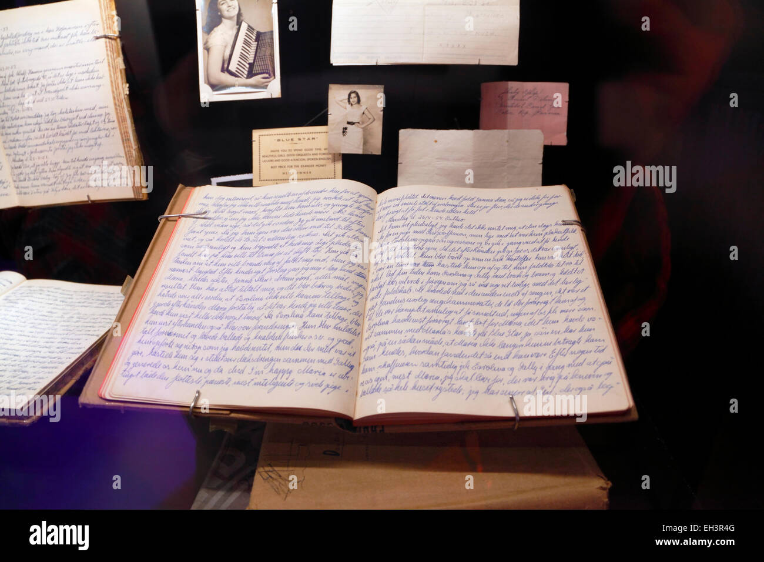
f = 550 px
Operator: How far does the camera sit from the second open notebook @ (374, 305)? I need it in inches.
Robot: About 15.5 inches.
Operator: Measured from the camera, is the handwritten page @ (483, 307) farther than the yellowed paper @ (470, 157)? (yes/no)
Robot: No.
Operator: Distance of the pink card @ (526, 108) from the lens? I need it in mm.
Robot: About 492 millimeters.
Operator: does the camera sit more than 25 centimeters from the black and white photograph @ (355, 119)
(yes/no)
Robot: Yes.
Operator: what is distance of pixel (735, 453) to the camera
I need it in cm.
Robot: About 38.7 centimeters.
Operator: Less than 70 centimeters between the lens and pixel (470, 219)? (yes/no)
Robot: Yes.
